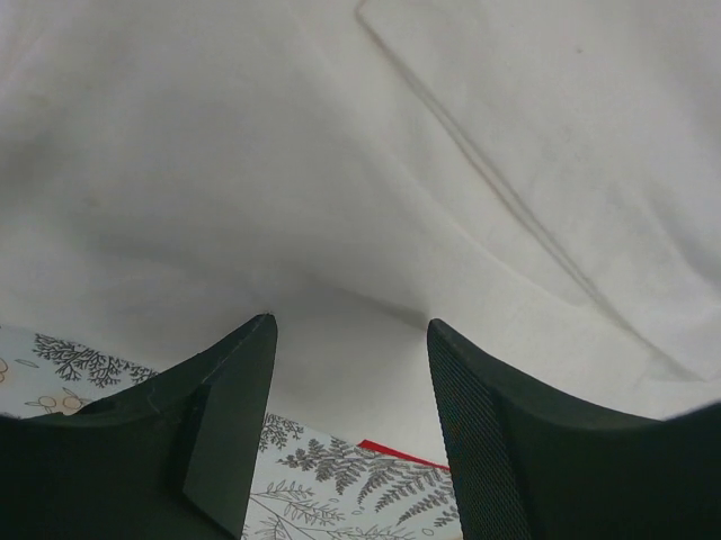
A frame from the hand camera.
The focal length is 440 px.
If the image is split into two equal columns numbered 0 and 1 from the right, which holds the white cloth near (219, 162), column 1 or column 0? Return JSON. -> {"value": "column 1"}
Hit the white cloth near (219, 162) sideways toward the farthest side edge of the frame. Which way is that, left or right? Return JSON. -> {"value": "right"}
